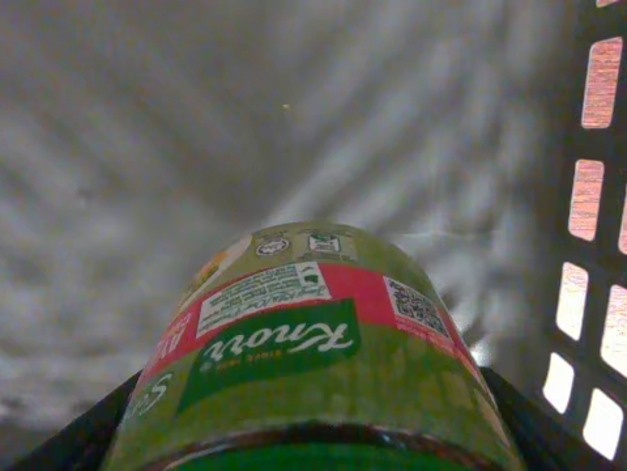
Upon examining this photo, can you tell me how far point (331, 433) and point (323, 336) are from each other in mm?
14

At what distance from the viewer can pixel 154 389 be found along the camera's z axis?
0.061 meters

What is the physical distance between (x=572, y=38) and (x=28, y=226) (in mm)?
214

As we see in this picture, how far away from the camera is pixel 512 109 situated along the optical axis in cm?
15.4

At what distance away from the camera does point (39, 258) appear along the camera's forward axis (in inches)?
6.92

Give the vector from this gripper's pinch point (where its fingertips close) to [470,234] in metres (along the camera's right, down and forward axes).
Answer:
(0.061, -0.035, 0.072)

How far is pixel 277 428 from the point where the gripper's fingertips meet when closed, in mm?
49

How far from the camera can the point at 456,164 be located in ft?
0.524

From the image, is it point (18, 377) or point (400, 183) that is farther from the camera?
point (18, 377)

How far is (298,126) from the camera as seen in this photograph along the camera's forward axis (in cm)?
15.9

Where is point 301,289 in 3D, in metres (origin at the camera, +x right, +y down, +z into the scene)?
(-0.002, 0.009, 0.067)

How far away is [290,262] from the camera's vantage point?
7.4 cm

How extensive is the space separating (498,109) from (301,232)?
0.110m

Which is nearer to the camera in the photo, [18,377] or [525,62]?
[525,62]

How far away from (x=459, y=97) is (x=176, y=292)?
0.135 meters

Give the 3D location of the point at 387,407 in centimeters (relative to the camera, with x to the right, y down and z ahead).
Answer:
(0.9, 2.0, 5.0)

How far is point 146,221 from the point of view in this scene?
17.0 cm

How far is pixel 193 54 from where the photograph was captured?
153 mm

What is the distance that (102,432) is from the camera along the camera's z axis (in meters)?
0.066

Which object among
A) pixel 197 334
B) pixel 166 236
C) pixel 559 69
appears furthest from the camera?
pixel 166 236

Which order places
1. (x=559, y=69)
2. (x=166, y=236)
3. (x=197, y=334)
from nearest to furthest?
(x=197, y=334)
(x=559, y=69)
(x=166, y=236)

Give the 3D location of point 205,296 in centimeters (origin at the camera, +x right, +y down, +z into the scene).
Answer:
(-1.9, 1.1, 7.5)

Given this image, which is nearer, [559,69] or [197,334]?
[197,334]

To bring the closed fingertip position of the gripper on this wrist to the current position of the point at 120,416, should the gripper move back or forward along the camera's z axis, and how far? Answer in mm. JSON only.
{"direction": "back", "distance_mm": 24}

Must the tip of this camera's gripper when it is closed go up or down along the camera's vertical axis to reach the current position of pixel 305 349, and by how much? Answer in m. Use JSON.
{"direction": "up", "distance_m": 0.019}

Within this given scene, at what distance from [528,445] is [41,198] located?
0.599 feet

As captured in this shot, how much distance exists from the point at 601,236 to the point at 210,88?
0.141m
